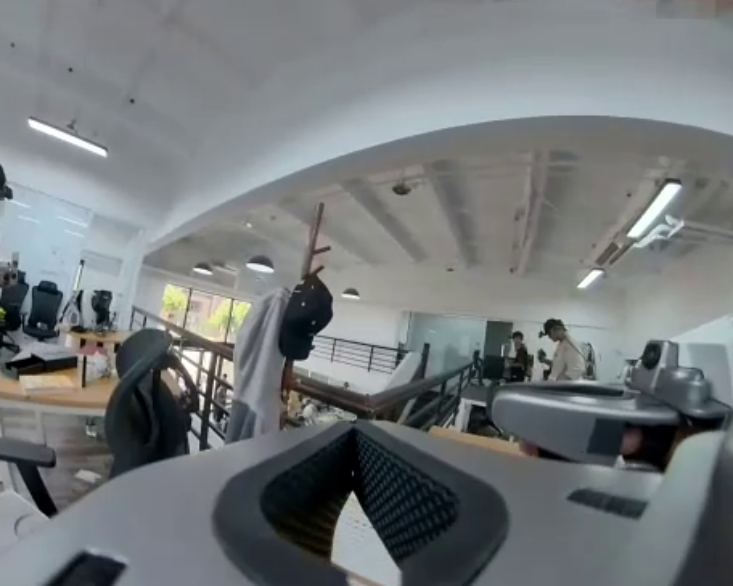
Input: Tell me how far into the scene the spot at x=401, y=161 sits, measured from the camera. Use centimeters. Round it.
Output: That's 119 centimeters.
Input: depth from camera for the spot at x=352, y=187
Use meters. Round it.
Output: It's about 2.77 meters away.
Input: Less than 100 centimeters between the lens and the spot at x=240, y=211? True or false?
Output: False.
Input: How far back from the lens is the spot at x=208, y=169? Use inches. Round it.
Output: Maybe 84 inches.
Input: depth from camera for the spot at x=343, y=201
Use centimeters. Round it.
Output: I'd estimate 305 centimeters.
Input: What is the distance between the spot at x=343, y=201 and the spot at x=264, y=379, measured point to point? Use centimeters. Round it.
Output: Approximately 279 centimeters.
